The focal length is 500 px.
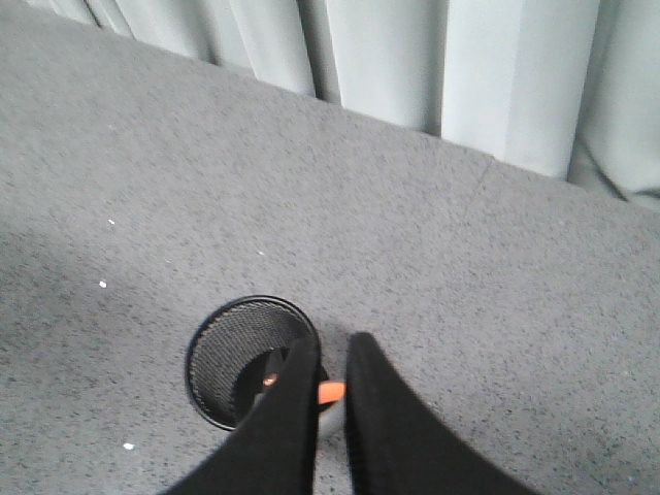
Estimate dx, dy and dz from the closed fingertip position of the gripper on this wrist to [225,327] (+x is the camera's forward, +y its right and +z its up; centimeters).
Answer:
(23.4, -7.6, -3.1)

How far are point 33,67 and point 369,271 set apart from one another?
0.539 m

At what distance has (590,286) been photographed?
42.7 centimetres

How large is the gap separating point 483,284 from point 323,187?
0.183 m

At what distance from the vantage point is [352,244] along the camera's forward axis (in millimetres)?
473

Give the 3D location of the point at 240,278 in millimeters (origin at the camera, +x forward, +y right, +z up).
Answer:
(464, -86, -39)

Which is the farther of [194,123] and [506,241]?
[194,123]

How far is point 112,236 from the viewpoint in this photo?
506mm

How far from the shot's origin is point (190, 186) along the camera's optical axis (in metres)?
0.531

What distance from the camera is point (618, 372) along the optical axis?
387 mm

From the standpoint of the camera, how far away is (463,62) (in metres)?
0.456

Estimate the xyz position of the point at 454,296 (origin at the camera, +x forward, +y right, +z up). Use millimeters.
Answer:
(435, 104, -51)

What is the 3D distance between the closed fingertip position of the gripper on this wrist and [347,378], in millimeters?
18

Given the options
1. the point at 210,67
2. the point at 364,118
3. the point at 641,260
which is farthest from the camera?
the point at 210,67

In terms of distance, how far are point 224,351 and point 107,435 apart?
12.6 cm

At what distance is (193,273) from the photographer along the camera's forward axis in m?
0.472

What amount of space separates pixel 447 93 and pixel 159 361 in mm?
366

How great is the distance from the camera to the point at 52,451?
39.7cm

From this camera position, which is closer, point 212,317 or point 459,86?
point 212,317

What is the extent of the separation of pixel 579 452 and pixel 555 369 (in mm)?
60

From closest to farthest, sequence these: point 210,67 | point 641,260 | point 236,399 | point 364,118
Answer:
1. point 236,399
2. point 641,260
3. point 364,118
4. point 210,67

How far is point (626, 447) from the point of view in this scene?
0.359 metres

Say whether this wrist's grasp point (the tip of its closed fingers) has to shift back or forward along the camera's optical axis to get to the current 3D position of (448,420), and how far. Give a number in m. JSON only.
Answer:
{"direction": "forward", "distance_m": 0.264}

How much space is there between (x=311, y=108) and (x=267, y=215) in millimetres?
149

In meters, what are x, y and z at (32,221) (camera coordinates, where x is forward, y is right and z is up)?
(0.528, -0.312, 0.016)

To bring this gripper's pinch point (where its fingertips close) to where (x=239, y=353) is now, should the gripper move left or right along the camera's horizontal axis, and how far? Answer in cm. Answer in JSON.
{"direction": "left", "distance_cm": 7.4}

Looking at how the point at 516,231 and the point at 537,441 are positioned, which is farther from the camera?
the point at 516,231
